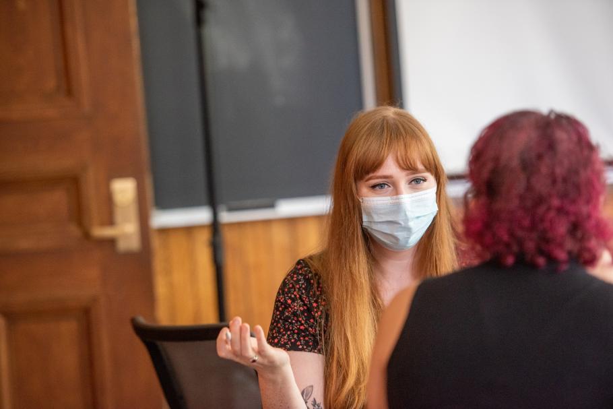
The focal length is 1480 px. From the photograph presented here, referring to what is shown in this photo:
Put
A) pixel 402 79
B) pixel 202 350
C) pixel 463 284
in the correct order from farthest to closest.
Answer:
pixel 402 79, pixel 202 350, pixel 463 284

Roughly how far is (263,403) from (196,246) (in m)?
3.15

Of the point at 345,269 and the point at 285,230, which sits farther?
the point at 285,230

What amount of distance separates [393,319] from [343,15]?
4.20 m

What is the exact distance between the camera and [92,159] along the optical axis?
15.5ft

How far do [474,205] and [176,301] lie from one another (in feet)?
13.1

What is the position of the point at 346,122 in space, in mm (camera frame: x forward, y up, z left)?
(6016, 331, -163)

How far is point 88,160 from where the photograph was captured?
471 centimetres

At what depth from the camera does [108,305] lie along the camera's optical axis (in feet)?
15.5

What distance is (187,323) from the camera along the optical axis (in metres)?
5.80

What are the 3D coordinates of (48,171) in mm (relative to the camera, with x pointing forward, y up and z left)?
(4684, 104, 815)

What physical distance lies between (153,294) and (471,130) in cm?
183

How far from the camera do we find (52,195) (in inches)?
185

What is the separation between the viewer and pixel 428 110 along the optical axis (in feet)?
19.7

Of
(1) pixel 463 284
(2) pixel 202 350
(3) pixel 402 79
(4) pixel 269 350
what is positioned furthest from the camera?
(3) pixel 402 79

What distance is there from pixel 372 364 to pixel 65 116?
2888 millimetres

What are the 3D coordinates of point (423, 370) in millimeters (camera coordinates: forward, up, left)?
(1831, -206, -145)

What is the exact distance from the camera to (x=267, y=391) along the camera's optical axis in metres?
2.67

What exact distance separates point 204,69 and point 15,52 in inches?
27.7

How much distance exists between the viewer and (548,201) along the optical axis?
1.81m

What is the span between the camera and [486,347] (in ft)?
5.80

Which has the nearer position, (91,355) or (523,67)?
(91,355)
